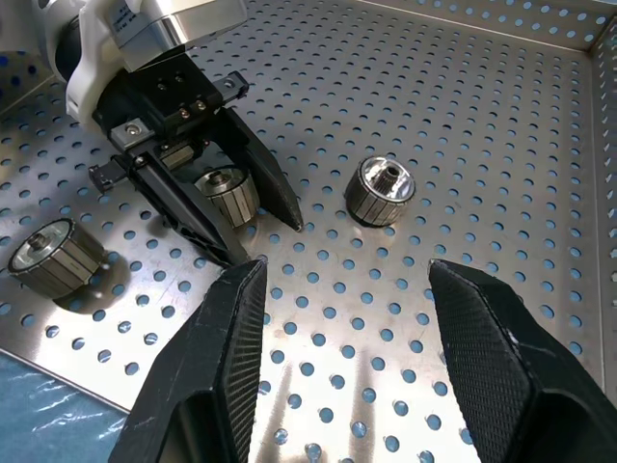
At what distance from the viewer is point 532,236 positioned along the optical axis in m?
0.24

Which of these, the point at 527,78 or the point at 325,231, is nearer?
the point at 325,231

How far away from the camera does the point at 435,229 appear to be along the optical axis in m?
0.24

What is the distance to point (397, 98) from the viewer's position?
30.3cm

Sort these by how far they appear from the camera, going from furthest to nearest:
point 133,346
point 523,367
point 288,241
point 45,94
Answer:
point 45,94 > point 288,241 > point 133,346 > point 523,367

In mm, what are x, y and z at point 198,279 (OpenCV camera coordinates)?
(-57, 26, 205)

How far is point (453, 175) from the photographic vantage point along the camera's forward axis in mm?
263

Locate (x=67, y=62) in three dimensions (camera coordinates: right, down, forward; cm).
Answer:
(-11.3, -8.1, 17.9)

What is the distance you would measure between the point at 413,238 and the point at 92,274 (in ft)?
0.58

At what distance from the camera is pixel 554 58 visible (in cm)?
34.8

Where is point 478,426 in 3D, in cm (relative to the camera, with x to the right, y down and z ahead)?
(3.5, 3.9, 7.4)

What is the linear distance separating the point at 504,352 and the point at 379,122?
0.25 m

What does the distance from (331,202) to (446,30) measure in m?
0.25

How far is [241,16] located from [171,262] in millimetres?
131

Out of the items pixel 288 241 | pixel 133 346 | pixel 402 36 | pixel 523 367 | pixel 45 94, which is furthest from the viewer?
pixel 402 36

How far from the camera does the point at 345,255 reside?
222mm

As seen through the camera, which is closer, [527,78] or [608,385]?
[608,385]

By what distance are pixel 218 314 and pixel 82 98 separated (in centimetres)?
14.6

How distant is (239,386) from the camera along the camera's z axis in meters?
0.07

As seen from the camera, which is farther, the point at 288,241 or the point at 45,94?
the point at 45,94

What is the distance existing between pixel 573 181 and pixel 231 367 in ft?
0.95

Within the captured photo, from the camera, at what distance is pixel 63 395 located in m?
0.17

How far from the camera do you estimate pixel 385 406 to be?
17.6cm
